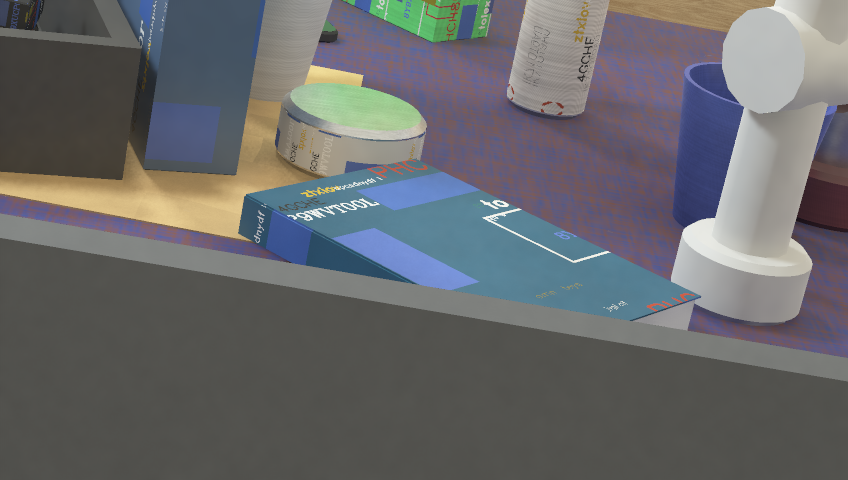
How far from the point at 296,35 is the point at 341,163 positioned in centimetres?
13.4

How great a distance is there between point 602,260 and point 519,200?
138 mm

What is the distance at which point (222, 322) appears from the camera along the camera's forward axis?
0.675 m

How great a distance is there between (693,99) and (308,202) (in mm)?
251

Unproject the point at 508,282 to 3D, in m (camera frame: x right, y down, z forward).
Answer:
(0.042, 0.021, 1.020)

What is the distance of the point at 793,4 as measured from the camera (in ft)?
3.418

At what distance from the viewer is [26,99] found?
42.28 inches

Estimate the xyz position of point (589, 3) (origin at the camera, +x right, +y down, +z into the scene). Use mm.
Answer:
(107, -153, 1325)

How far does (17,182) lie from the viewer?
107.7 cm

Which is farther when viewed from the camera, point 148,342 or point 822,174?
point 822,174

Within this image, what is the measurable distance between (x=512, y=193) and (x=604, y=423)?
0.526 m

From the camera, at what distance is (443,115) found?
1.321 meters

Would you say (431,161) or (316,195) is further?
(431,161)

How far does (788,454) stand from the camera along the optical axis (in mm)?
697

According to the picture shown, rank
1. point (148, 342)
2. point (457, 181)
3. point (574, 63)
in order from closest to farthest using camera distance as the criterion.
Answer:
point (148, 342), point (457, 181), point (574, 63)

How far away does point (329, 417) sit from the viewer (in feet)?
2.260

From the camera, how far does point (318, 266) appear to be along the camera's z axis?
1.036 meters
